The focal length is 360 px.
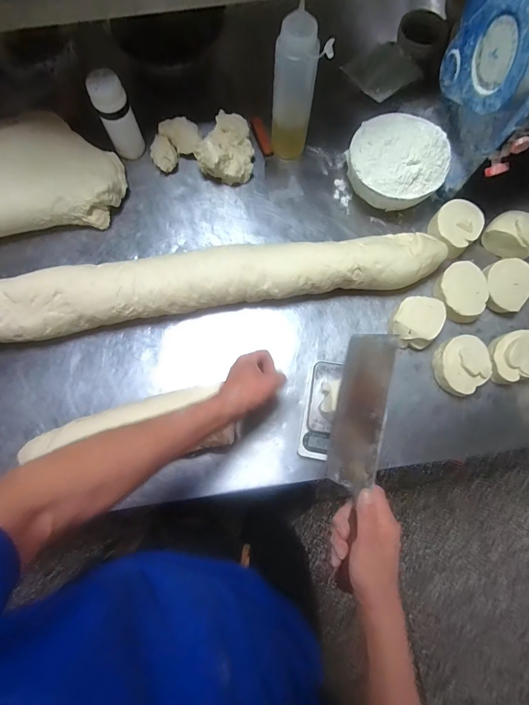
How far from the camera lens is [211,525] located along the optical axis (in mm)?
758

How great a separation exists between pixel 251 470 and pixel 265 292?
324mm

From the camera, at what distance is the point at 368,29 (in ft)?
2.786

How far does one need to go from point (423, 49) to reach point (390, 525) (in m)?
1.051

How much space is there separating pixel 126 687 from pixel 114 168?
31.63 inches

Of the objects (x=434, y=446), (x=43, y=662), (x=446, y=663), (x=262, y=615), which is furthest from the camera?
(x=446, y=663)

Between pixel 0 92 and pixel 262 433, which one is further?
pixel 0 92

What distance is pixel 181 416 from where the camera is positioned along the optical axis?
44.2cm

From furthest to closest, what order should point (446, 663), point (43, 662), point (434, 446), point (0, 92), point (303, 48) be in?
1. point (446, 663)
2. point (0, 92)
3. point (434, 446)
4. point (303, 48)
5. point (43, 662)

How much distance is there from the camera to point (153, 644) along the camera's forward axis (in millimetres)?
278

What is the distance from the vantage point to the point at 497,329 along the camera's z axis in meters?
0.719

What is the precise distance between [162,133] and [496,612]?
1.942 metres

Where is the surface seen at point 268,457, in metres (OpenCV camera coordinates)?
(0.007, 0.192, 0.654)

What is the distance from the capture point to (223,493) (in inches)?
25.41

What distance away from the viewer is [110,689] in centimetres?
22.6

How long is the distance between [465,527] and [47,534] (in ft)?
5.180

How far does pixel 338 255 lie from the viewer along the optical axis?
25.31 inches

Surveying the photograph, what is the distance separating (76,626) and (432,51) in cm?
122.2

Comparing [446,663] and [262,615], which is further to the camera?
[446,663]

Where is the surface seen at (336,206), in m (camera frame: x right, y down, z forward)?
(0.154, -0.311, 0.767)

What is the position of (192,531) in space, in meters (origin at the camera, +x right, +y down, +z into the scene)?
(-0.146, 0.363, 0.729)

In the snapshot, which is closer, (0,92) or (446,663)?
(0,92)

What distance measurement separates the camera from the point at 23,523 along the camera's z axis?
0.303m
